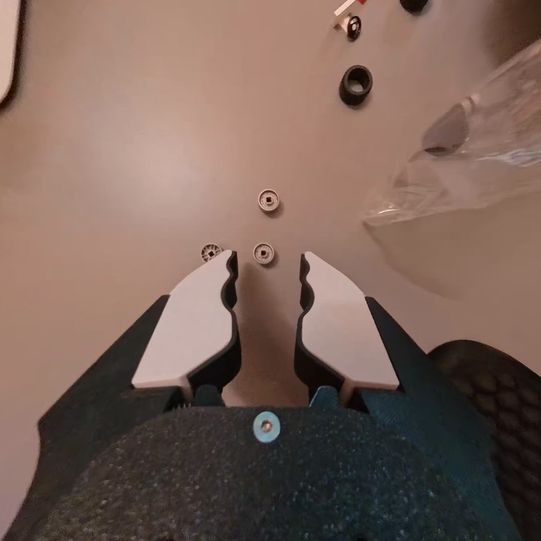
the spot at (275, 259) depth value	17 cm
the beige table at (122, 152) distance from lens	15 cm
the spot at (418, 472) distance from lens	4 cm
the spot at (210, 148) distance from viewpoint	16 cm
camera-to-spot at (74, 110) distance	15 cm
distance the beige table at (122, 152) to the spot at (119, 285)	9 cm
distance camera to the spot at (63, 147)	15 cm
